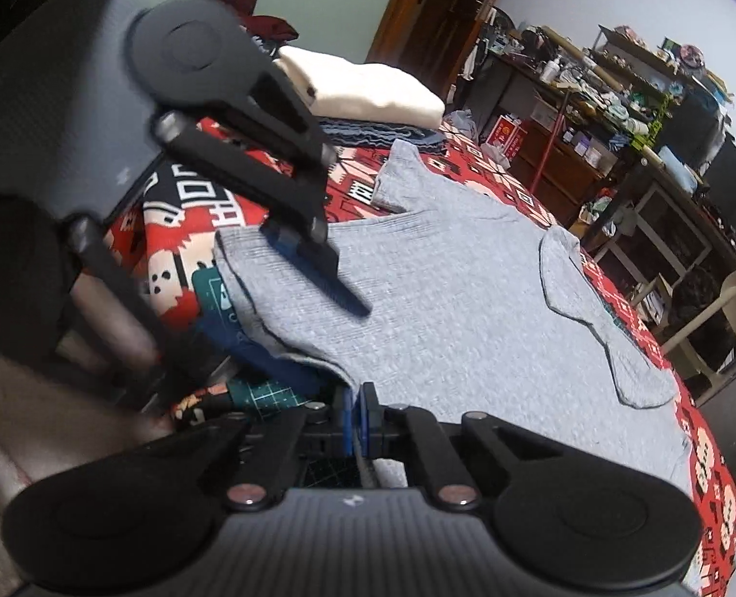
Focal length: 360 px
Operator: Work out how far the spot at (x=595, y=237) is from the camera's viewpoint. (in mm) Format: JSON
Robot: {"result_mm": 1419}
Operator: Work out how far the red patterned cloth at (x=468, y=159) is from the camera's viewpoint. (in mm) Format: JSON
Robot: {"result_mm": 536}
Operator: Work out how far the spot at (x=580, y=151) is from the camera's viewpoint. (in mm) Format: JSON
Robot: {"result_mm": 1470}
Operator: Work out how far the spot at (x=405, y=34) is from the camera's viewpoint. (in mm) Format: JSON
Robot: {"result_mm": 2364}
